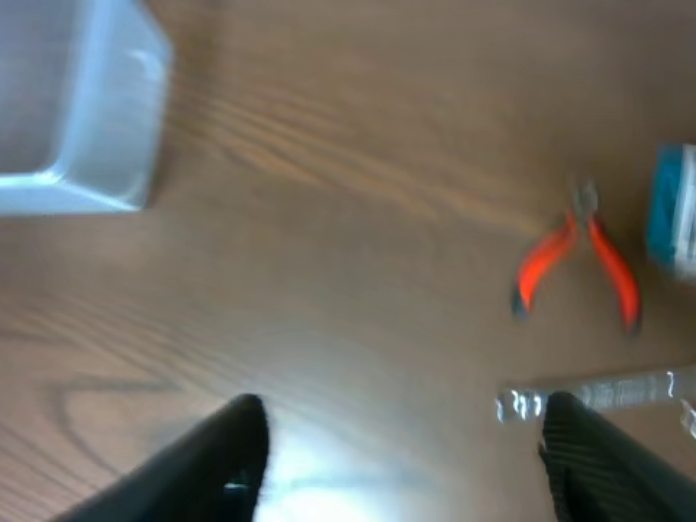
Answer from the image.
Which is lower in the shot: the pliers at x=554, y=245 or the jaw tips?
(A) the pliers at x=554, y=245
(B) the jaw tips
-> (B) the jaw tips
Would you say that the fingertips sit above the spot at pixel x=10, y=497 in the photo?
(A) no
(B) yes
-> (B) yes
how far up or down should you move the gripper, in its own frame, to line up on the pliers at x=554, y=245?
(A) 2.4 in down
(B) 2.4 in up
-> (A) 2.4 in down
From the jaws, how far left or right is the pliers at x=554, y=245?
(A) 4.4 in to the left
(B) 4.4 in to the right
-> (B) 4.4 in to the right
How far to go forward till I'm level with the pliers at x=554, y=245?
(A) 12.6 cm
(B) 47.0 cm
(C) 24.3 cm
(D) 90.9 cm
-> (C) 24.3 cm
